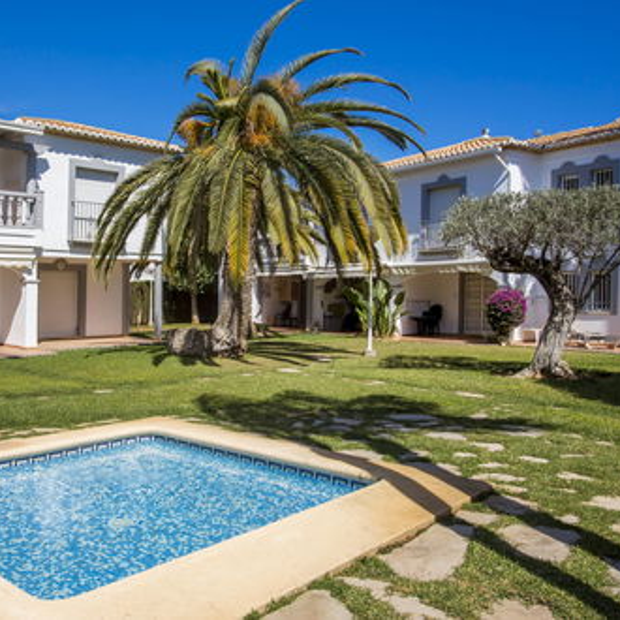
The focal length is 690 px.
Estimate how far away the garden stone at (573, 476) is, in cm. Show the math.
Edges: (557, 474), (593, 480)
Physical span ≈ 36.0 cm
Apparent span = √((593 − 557)² + (480 − 474)²) = 36 px
Depth = focal length × physical span / apparent span = 690 × 36.0 / 36 = 690.0 cm
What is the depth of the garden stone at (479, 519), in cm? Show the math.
Edges: (454, 516), (497, 520)
Physical span ≈ 34.4 cm
Apparent span = √((497 − 454)² + (520 − 516)²) = 43 px
Depth = focal length × physical span / apparent span = 690 × 34.4 / 43 = 552.0 cm
